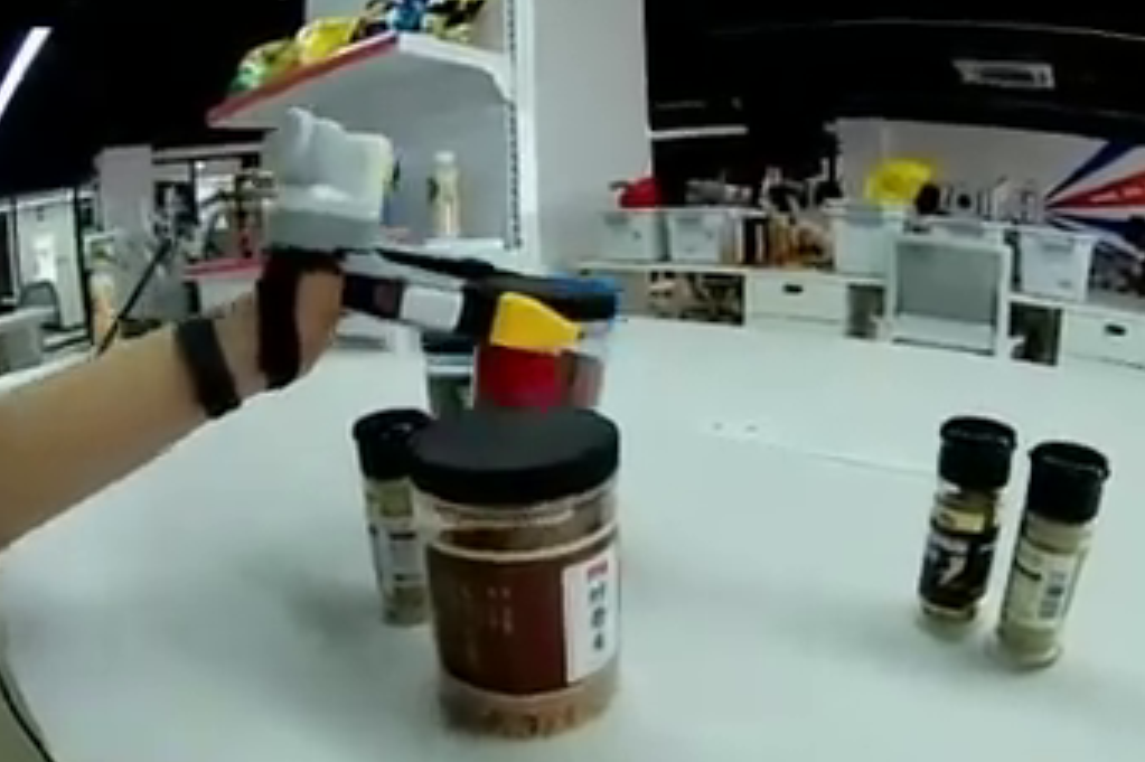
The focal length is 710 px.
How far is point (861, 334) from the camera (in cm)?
244.5
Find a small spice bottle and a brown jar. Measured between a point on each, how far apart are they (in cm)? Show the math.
Small spice bottle: pixel (1066, 485), depth ≈ 26.1 cm
Brown jar: pixel (515, 485), depth ≈ 24.3 cm
Difference in the image plane ≈ 23.7 cm
Depth difference = 26.1 − 24.3 = 1.8 cm
Straight-line distance = √(difference in the image plane² + depth difference²) = √(23.7² + 1.8²) = 23.8 cm
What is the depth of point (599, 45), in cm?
314.4
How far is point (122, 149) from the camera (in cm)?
517.1
